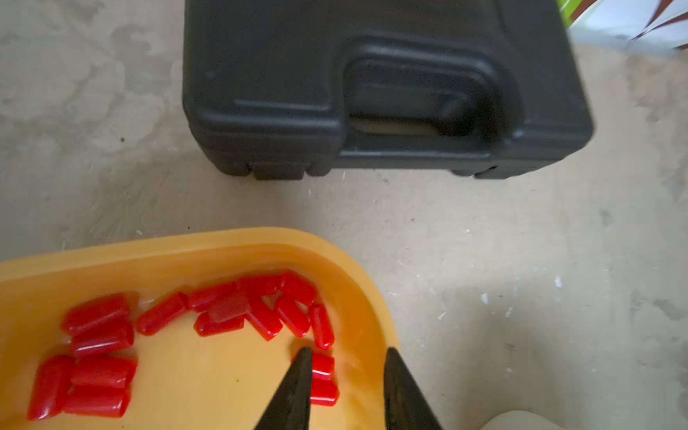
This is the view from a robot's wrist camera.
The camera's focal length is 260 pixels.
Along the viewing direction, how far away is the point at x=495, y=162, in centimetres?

16.6cm.

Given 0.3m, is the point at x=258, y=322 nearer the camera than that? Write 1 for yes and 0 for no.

1

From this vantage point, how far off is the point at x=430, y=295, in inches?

7.0in.

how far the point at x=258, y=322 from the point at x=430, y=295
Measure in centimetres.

11.2cm.

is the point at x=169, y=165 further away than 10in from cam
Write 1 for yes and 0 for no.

0

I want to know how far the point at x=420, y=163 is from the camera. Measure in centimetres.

15.8cm.

